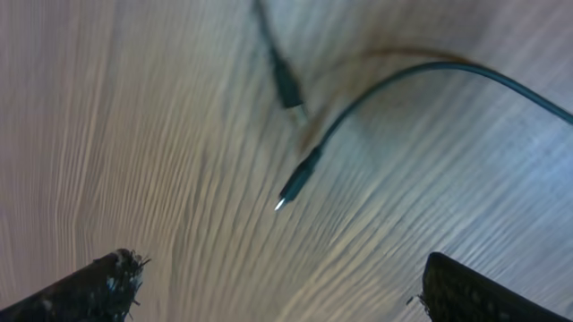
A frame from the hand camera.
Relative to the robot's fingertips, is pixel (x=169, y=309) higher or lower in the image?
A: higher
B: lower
B
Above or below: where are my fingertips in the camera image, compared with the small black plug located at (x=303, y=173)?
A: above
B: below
B
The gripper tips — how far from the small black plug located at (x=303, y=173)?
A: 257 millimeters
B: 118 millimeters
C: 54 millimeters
B
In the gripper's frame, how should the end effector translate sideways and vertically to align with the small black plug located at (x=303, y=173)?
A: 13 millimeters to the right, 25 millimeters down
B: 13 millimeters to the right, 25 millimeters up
A
